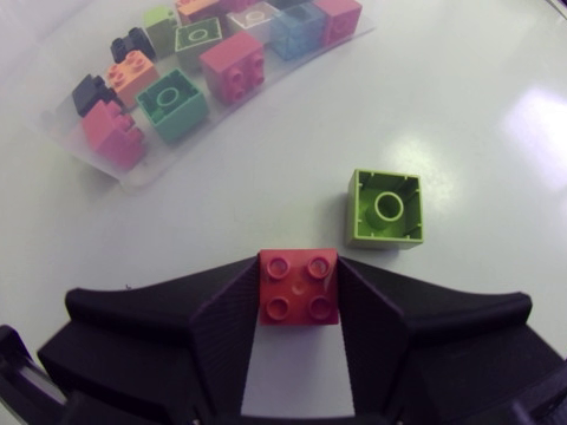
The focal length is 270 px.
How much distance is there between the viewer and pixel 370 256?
12.4cm

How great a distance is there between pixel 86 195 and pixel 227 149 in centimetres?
10.1

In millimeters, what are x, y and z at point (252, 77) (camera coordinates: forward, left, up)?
(137, 19, 76)

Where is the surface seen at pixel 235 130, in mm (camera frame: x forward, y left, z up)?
(148, 28, 47)

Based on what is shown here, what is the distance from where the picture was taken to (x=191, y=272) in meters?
0.126

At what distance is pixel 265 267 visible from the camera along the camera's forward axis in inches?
3.97

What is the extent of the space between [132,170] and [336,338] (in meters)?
0.132

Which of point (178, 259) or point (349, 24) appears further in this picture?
point (349, 24)

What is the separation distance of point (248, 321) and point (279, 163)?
85 millimetres

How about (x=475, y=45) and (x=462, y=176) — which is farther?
(x=475, y=45)

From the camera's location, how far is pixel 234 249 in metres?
0.128

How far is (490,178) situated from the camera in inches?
5.20

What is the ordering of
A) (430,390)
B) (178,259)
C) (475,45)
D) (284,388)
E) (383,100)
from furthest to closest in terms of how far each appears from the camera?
(475,45)
(383,100)
(178,259)
(284,388)
(430,390)

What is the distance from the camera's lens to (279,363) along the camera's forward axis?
0.112 meters

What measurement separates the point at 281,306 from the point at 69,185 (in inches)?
6.54

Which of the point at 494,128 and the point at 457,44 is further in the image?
the point at 457,44

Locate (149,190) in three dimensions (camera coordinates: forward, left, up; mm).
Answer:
(140, 77, 11)

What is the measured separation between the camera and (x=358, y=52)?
0.165 metres

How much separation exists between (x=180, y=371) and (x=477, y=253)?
15.0cm

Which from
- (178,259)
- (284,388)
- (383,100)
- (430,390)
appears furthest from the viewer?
(383,100)

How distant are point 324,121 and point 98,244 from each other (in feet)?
0.504

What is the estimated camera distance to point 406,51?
6.52 inches

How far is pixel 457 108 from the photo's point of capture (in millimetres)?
148
